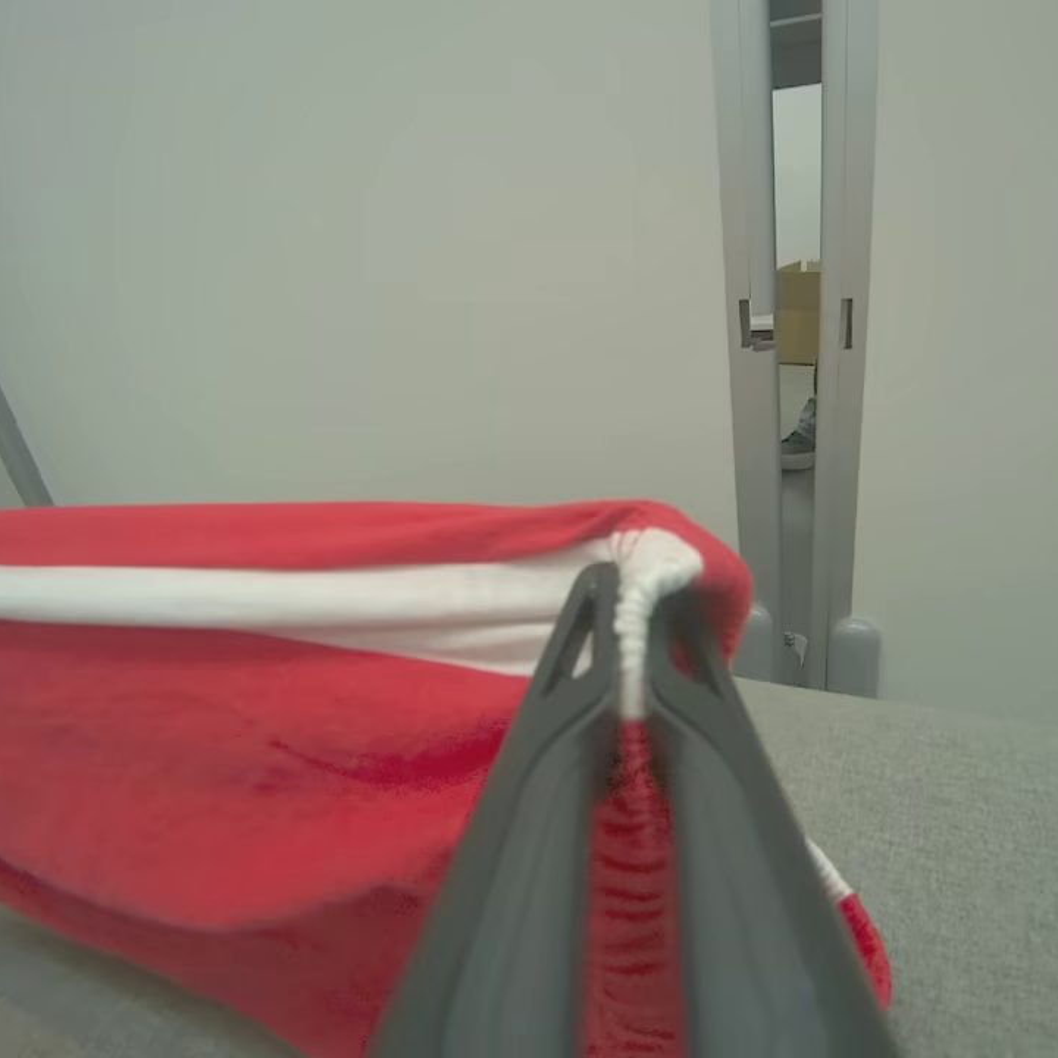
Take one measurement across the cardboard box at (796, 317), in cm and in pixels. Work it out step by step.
Actual size ≈ 7.1 cm
Endpoints: (795, 365), (798, 264)
Size in the image = √((798 - 795)² + (365 - 264)²) = 101 px
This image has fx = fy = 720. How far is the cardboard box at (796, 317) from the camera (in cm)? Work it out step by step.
Distance from the camera = focal length × actual size / size in the image = 720 × 7.1 / 101 = 50.6 cm
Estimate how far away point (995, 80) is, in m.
0.425
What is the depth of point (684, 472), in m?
0.607
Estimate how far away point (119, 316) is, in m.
0.772
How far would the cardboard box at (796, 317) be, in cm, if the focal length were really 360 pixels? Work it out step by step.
Distance from the camera = focal length × actual size / size in the image = 360 × 7.1 / 101 = 25.3 cm
